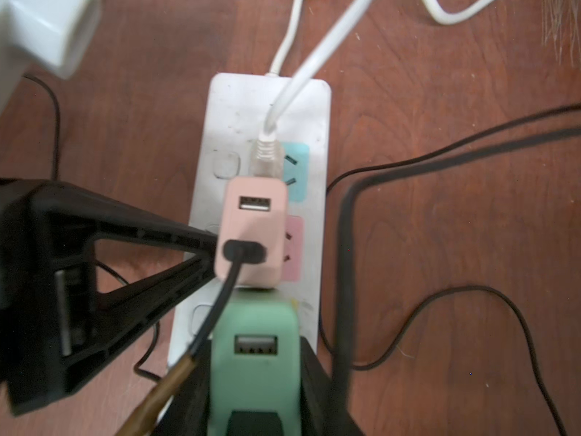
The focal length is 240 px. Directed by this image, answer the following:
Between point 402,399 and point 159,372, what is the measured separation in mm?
147

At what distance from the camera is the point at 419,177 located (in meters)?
0.178

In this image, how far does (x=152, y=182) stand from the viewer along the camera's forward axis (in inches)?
6.48

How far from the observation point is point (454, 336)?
161mm

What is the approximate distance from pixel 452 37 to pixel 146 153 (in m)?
0.244

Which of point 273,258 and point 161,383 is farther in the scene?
point 273,258

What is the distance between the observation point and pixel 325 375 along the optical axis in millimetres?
76

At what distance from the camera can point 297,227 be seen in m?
0.138

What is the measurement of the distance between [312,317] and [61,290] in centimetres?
10.8

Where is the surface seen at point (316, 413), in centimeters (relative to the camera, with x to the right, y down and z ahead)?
(0.6, 4.7, 6.5)

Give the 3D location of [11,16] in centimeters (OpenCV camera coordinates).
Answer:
(-8.4, -5.7, 6.3)

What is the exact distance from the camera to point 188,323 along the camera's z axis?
12.5 cm

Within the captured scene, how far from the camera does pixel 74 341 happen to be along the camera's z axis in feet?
0.252

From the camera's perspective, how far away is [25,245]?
62 millimetres

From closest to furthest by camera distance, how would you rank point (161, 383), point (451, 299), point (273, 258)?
point (161, 383)
point (273, 258)
point (451, 299)

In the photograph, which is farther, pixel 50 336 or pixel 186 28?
pixel 186 28

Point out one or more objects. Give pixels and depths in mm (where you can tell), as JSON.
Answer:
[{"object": "green USB adapter", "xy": [253, 351]}, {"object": "pink USB adapter", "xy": [253, 229], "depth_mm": 85}]

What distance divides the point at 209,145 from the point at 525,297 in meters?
0.212
